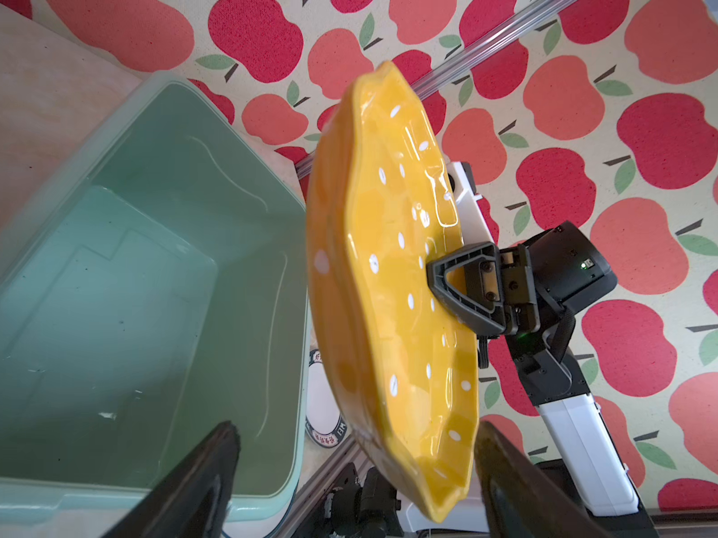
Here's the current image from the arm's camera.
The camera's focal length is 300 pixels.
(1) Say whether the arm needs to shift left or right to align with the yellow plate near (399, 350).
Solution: right
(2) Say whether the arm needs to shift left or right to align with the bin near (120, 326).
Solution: left
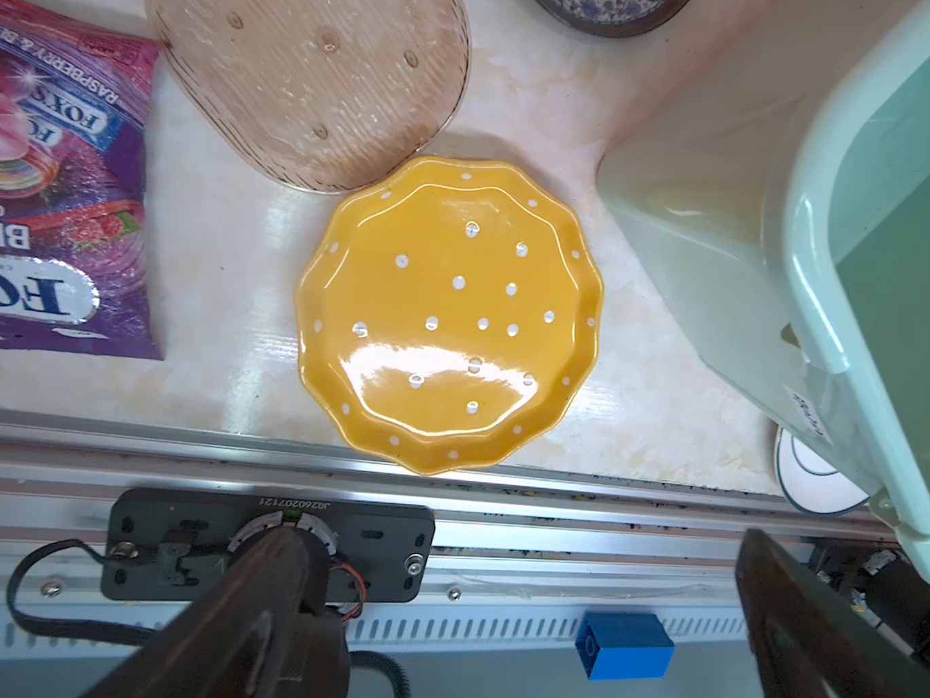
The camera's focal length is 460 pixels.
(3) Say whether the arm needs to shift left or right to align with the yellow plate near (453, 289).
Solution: left
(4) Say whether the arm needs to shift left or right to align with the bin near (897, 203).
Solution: right
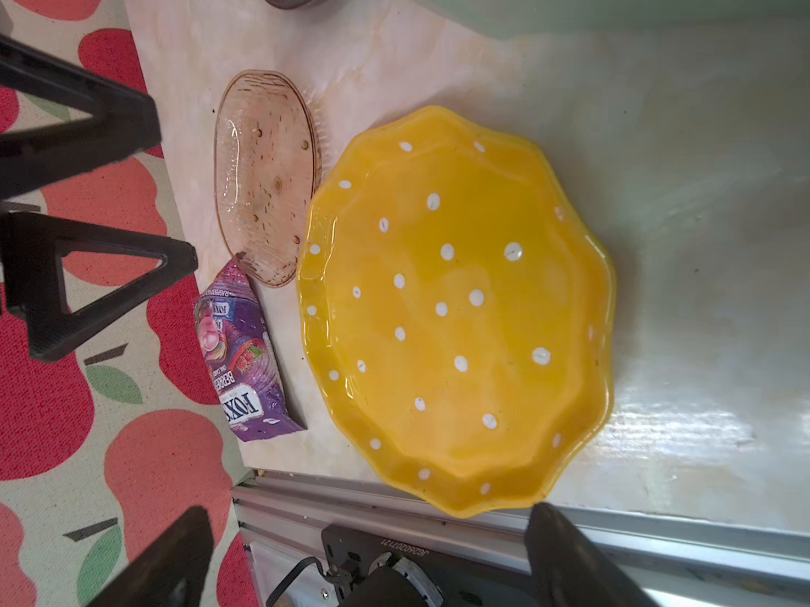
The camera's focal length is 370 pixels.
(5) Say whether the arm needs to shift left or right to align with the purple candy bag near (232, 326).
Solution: left
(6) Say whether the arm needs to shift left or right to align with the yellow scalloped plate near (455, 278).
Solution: right
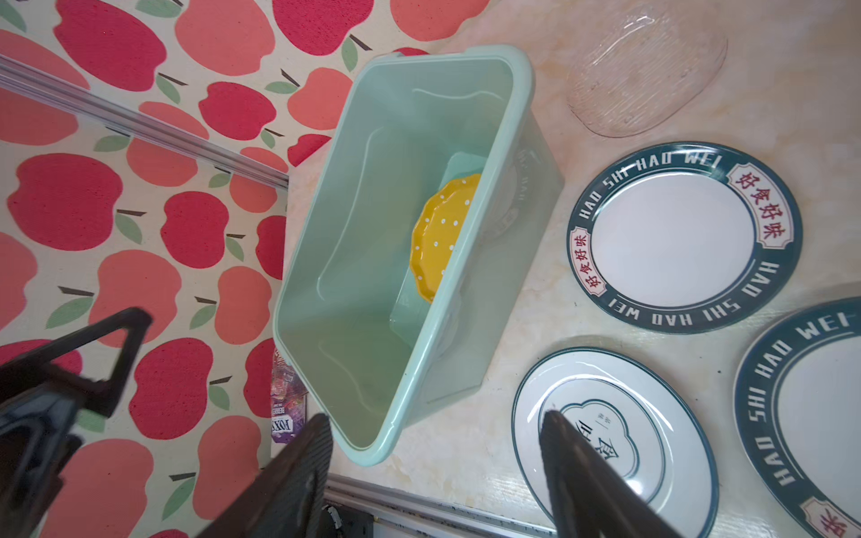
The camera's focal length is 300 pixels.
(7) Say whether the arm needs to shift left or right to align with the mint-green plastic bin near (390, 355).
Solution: left
